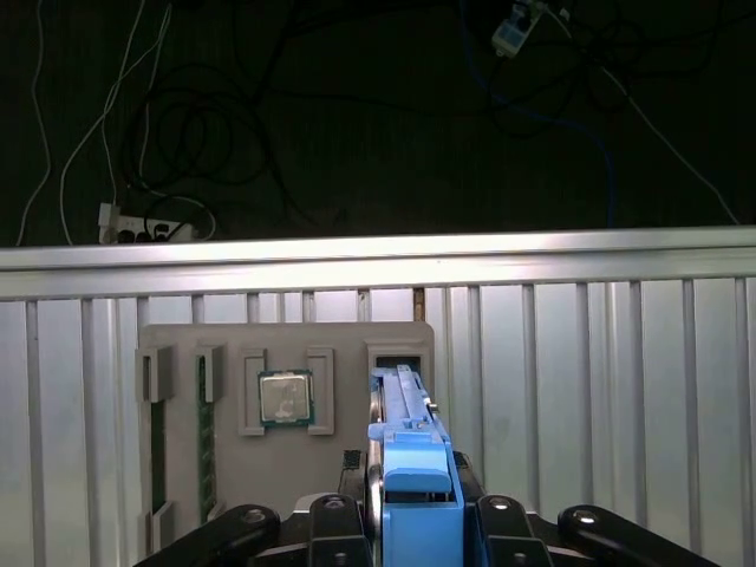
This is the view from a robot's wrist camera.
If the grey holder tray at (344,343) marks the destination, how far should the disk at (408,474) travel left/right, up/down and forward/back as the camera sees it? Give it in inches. 1.2 in to the left; 0.4 in up; 8.1 in forward
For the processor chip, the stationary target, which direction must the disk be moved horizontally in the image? left
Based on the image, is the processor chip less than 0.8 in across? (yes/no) no
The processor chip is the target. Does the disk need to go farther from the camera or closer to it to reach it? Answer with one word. farther
